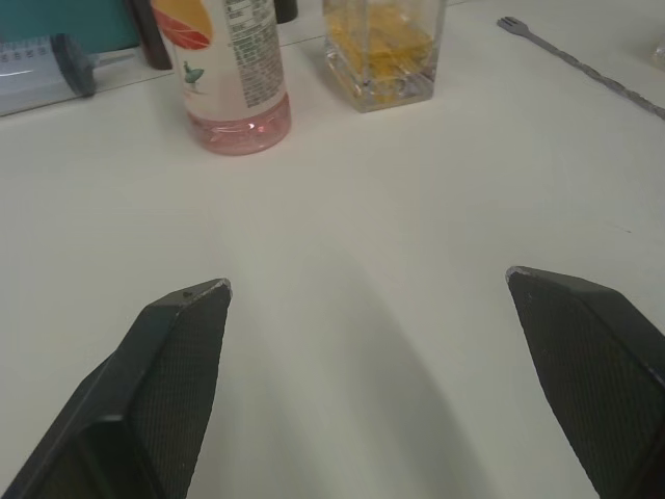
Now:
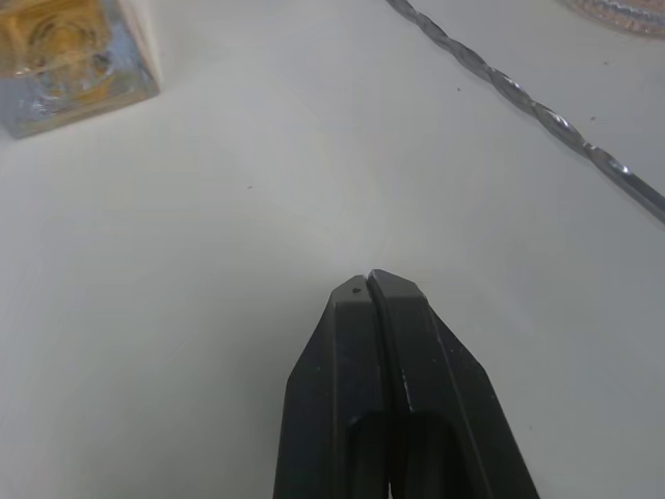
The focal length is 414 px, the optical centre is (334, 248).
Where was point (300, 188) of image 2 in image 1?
[523, 139]
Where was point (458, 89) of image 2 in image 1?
[599, 102]
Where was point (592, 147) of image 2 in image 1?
out of view
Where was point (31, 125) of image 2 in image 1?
[372, 105]
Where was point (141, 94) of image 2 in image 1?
[420, 98]
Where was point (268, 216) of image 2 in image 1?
[510, 148]
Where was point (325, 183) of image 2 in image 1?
[536, 137]
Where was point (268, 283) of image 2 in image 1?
[521, 171]
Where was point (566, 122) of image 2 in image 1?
out of view
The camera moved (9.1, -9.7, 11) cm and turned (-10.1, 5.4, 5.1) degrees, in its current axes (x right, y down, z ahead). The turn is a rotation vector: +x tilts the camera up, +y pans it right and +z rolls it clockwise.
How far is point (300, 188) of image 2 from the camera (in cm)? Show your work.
Same point in image 1: (523, 139)
Lens distortion: small
With the camera's turn undone = (523, 139) rotated by (10.1, -5.4, -5.1) degrees = (475, 47)
Shift in x = 475 - 300 = 175 px
Pixels from centre = 475 - 334 = 141 px
Depth = (focal length × move right - pixels from centre × move ahead) / shift = (414 × 9.1 - 141 × 11) / 175 = (3767.4 - 1551) / 175 = 2216.4 / 175 = 12.7 cm
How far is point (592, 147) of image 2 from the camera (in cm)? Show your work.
Same point in image 1: out of view, so can't triangulate
Depth by eye ≈ 12.9 cm
